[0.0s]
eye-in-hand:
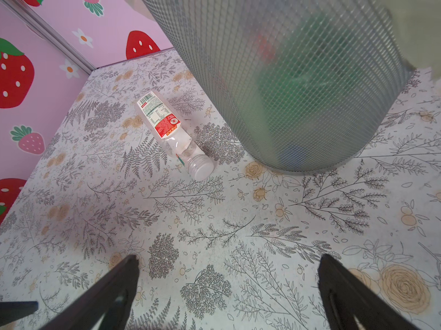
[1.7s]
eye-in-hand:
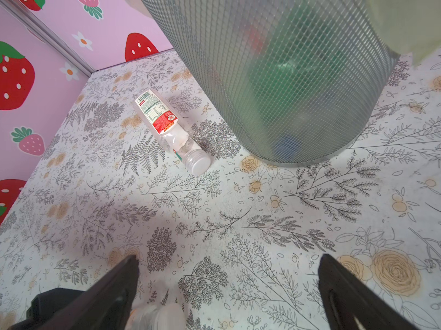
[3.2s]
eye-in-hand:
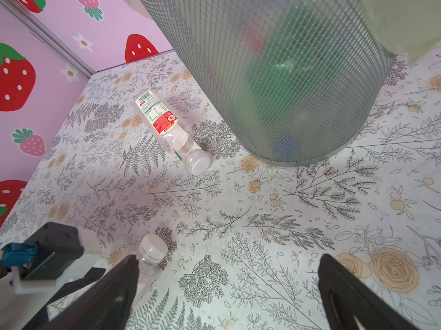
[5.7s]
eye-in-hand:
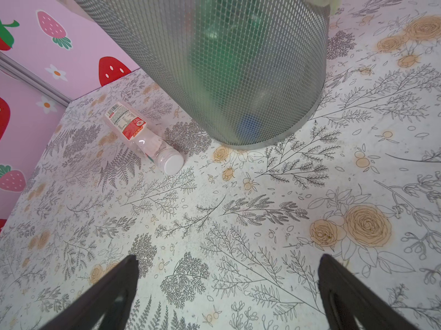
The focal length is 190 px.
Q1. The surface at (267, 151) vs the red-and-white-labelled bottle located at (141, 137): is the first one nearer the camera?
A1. Yep.

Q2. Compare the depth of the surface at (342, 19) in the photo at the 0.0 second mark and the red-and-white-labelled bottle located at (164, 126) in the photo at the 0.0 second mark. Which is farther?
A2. The red-and-white-labelled bottle located at (164, 126) in the photo at the 0.0 second mark is farther.

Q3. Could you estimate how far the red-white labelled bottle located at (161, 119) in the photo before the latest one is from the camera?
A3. It's roughly 34.2 cm from the lens.

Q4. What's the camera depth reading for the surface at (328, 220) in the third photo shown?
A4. About 22.7 cm.

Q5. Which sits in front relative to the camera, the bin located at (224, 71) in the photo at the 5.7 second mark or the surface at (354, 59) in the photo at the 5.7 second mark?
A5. The bin located at (224, 71) in the photo at the 5.7 second mark, it seems.

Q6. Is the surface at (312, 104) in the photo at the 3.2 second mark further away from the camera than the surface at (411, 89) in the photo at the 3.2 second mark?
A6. Nope.

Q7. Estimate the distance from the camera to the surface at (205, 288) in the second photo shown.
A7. Somewhere near 25.5 cm.

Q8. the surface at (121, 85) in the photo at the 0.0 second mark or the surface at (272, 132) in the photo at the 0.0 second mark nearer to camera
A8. Pretty sure it's the surface at (272, 132) in the photo at the 0.0 second mark.

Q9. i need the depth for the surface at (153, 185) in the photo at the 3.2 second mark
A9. Estimated at 37.4 cm.

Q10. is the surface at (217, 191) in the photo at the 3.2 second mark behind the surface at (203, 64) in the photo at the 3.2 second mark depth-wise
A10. Yep.

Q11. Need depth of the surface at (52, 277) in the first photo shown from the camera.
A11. The depth is 38.1 cm.

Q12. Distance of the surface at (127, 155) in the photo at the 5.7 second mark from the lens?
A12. Approximately 42.6 cm.

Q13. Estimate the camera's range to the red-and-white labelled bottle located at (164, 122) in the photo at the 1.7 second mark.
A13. Somewhere near 33.4 cm.

